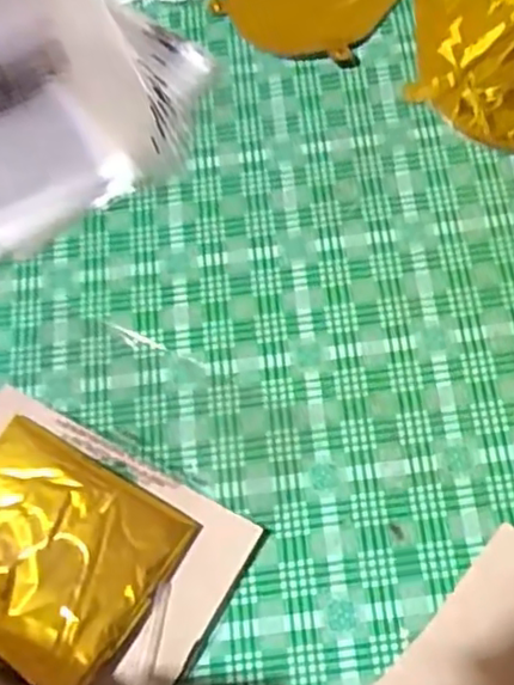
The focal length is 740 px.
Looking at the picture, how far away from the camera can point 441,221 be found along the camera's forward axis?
0.50 m

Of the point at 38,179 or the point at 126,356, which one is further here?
the point at 38,179

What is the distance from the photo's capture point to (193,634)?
0.40 m

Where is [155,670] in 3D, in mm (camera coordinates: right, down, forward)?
(-55, 178, 393)

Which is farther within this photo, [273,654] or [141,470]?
[141,470]

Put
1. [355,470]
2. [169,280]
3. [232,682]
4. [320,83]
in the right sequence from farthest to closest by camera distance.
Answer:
[320,83]
[169,280]
[355,470]
[232,682]

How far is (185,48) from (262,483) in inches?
13.30

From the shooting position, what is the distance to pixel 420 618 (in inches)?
15.66

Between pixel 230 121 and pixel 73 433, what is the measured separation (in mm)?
253

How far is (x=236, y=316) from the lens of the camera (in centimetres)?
49.0

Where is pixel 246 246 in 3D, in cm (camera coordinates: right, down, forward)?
(-0.6, -6.4, 50.8)

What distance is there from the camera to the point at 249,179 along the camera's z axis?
20.88 inches

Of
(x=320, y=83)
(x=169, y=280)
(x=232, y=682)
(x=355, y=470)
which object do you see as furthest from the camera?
(x=320, y=83)

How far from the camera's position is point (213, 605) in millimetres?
410

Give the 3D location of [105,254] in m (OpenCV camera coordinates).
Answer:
(-0.103, -0.059, 0.519)

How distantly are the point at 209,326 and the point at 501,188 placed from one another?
0.730 feet

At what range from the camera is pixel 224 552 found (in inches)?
16.60

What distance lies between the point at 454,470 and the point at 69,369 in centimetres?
25.0

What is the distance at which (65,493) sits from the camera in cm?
43.5

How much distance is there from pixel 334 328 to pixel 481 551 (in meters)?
0.17

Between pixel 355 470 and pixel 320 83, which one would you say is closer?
pixel 355 470

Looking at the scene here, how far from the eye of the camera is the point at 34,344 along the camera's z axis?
1.619ft

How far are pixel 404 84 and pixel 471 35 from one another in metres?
0.07
